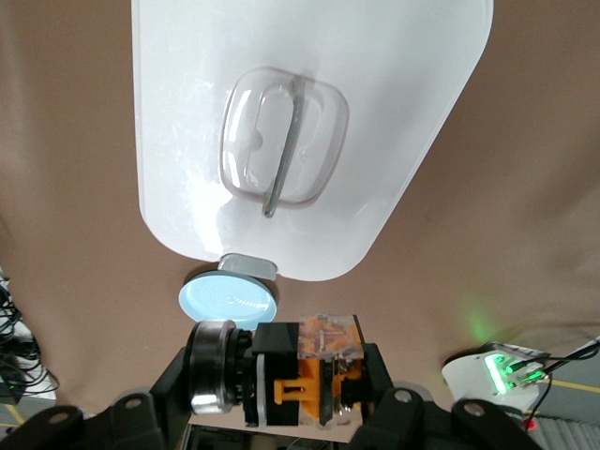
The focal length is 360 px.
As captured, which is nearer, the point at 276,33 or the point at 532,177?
the point at 276,33

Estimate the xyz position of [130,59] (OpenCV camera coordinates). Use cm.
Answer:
(-19.1, -18.6, 40.1)

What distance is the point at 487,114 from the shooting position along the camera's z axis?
438 millimetres

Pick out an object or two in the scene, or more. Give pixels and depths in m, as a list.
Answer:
- box lid (310, 121): 0.286 m

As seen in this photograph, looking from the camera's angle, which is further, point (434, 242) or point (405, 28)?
point (434, 242)

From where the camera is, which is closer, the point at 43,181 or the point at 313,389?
the point at 313,389

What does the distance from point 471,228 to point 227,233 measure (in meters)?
0.389

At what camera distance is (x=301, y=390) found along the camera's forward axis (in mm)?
126

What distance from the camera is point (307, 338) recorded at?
0.448 feet

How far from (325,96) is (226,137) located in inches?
3.46

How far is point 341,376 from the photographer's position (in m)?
0.127

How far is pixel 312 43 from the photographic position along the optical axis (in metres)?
0.246

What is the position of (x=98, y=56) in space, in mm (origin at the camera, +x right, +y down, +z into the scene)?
(-226, -189, 399)

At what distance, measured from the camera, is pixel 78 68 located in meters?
0.409

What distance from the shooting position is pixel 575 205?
52.5 cm

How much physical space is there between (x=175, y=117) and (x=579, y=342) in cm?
91.5

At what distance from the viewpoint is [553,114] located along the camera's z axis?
43.6 cm

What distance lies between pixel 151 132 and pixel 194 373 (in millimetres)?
226
